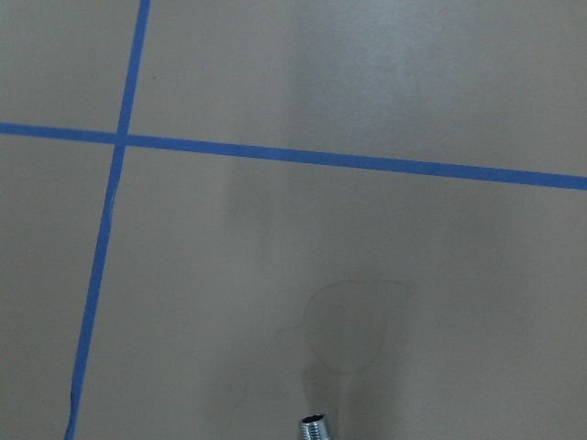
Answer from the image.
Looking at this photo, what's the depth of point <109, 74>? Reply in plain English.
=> As far as I can tell, point <109, 74> is 38.4 cm from the camera.
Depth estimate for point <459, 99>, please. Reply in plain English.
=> From where the picture was taken, point <459, 99> is about 34.2 cm away.
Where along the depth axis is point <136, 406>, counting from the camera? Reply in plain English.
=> The depth of point <136, 406> is 34.7 cm.
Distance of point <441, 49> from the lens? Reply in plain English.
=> The depth at point <441, 49> is 34.8 cm.
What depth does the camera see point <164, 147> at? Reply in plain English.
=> Point <164, 147> lies at roughly 36.9 cm from the camera.
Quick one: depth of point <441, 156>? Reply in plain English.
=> The camera sees point <441, 156> at a depth of 33.9 cm.
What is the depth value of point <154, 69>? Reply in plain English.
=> The depth of point <154, 69> is 37.9 cm.
